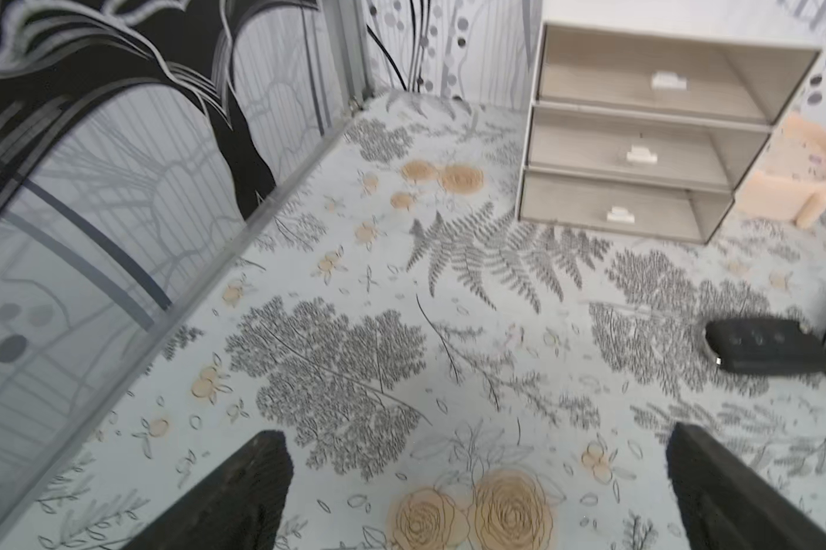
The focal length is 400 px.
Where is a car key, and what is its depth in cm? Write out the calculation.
Location: (756, 345)
Endpoints: (709, 347), (822, 345)
Span in pixels = sqrt((822 - 709)**2 + (347 - 345)**2) = 113 px
Real span ~ 6.9 cm
Distance = focal length * real span / span in pixels = 400 * 6.9 / 113 = 24.4 cm
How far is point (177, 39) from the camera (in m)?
0.277
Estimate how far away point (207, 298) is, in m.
0.267
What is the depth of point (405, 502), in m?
0.194
